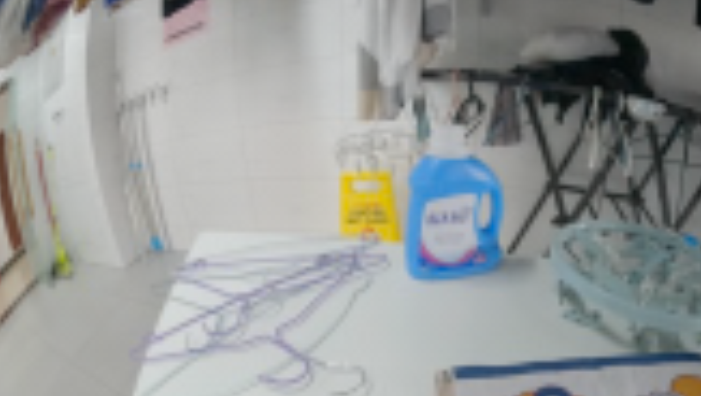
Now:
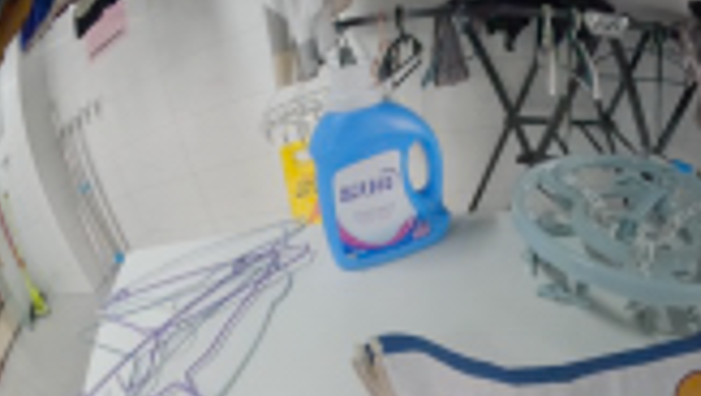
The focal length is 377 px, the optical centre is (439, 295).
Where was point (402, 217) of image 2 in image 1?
[467, 245]
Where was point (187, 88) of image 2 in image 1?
[258, 97]
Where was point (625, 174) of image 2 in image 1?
[641, 239]
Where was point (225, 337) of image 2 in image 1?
[313, 310]
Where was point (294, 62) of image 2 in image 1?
[377, 101]
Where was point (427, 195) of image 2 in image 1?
[488, 234]
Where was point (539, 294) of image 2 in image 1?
[564, 316]
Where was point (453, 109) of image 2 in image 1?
[503, 167]
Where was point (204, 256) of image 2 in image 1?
[287, 248]
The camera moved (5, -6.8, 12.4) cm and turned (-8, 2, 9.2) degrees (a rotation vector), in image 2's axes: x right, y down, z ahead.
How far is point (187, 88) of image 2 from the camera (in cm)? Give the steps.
In image 1: (258, 97)
Lens distortion: too large to triangulate
Depth ≈ 122.4 cm
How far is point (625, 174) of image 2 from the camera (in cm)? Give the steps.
In image 1: (641, 239)
Lens distortion: too large to triangulate
Depth ≈ 47.2 cm
